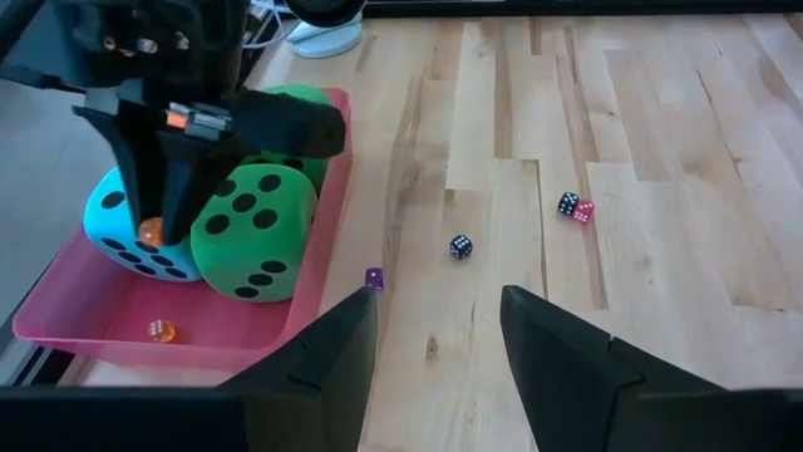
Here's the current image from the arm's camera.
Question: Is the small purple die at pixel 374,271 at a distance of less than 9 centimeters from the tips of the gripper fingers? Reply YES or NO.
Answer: NO

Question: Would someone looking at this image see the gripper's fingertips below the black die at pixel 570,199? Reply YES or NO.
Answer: YES.

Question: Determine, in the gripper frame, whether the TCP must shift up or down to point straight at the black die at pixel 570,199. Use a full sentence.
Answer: To aim directly at the black die at pixel 570,199, the end effector must shift, in its own frame, down.

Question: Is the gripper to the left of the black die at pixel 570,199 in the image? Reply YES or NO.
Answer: YES

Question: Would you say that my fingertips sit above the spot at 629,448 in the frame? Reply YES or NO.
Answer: YES.

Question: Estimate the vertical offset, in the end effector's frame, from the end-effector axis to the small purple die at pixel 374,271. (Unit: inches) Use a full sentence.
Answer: The up/down move of the end effector in its own frame that lines it up with the small purple die at pixel 374,271 is 3.4 inches down.

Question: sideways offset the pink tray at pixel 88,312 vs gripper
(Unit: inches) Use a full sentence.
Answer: The TCP must translate sideways to align with the pink tray at pixel 88,312, by 10.3 inches to the left.

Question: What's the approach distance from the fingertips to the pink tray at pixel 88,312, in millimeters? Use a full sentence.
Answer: In the gripper's forward direction, the gap from the tips to the pink tray at pixel 88,312 measures 179 millimeters.

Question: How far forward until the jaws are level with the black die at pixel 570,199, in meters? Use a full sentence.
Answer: In the pointing direction, the distance still to close between the jaws and the black die at pixel 570,199 is 0.239 meters.

